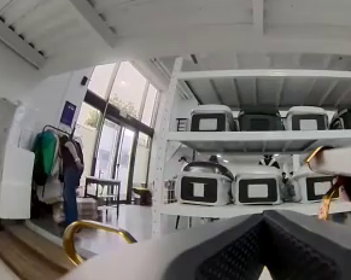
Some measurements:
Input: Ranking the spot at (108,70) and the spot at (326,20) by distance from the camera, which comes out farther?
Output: The spot at (108,70) is the more distant one.
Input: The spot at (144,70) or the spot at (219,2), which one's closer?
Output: The closer one is the spot at (219,2).
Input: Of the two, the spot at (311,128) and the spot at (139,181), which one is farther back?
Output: The spot at (139,181) is the more distant one.
